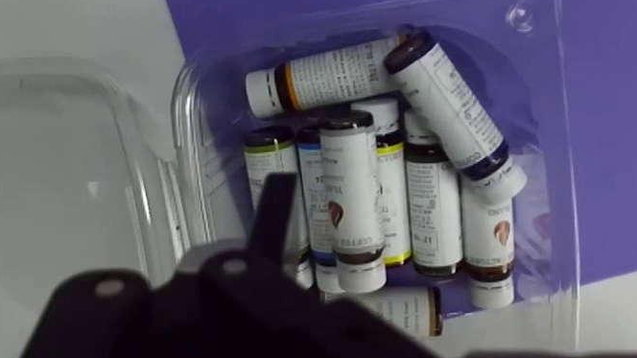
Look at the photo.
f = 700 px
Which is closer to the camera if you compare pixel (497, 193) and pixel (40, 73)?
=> pixel (497, 193)
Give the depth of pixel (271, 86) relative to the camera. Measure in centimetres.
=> 31.2 cm
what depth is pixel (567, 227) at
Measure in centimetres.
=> 34.0 cm
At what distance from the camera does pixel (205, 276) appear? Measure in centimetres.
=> 11.5 cm
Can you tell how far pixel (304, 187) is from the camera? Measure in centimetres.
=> 32.8 cm
